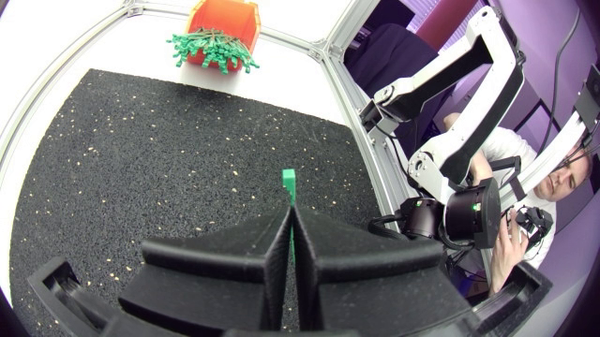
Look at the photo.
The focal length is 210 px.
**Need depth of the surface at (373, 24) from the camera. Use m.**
About 1.460 meters.

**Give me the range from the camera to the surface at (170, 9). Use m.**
It's roughly 0.472 meters from the lens.

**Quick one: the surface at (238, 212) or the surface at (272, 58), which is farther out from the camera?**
My answer is the surface at (272, 58).

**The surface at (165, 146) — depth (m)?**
The depth is 0.251 meters.

